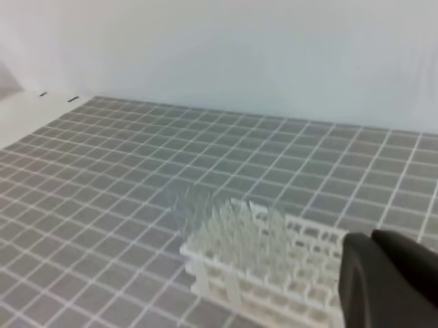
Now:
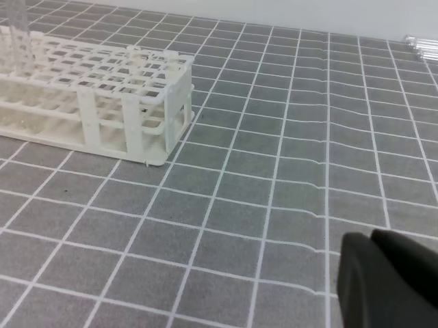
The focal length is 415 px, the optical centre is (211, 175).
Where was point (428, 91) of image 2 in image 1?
out of view
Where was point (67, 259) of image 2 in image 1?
out of view
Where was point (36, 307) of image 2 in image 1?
out of view
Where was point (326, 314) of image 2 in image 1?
out of view
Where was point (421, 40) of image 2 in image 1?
out of view
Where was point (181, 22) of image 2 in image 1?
[408, 141]
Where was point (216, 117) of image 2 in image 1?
out of view
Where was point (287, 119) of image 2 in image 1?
out of view
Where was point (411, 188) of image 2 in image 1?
out of view
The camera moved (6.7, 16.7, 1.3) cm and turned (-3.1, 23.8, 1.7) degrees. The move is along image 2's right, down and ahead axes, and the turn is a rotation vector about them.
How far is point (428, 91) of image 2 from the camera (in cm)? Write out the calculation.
In image 1: out of view, so can't triangulate
Depth by eye ≈ 55.6 cm
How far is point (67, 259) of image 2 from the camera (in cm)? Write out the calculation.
In image 1: out of view, so can't triangulate
Depth by eye ≈ 29.1 cm
